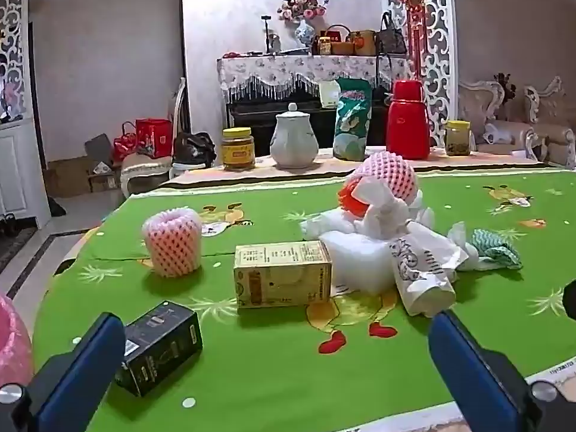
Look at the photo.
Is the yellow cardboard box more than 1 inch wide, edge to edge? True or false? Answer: True.
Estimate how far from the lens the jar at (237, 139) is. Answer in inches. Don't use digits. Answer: Thirty-eight inches.
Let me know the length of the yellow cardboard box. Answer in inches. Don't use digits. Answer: Four inches.
